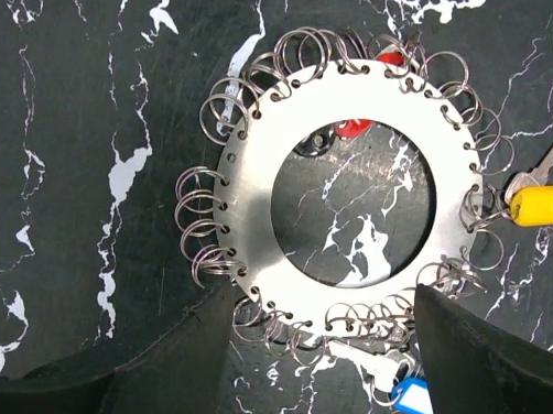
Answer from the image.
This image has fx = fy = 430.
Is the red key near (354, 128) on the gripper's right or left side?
The red key near (354, 128) is positioned to the gripper's right.
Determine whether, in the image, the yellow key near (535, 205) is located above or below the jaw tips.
In the image, the yellow key near (535, 205) is above the jaw tips.
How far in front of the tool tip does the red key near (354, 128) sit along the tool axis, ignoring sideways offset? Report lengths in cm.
For the fingertips to be even with the red key near (354, 128), the arm must advance 10 cm.
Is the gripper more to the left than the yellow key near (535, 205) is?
yes
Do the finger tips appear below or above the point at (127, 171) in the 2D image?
The finger tips appear below the point at (127, 171) in the 2D image.
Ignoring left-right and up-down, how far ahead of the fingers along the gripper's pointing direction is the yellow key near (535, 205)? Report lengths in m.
Measured along the approach axis, the fingertips are short of the yellow key near (535, 205) by 0.09 m.
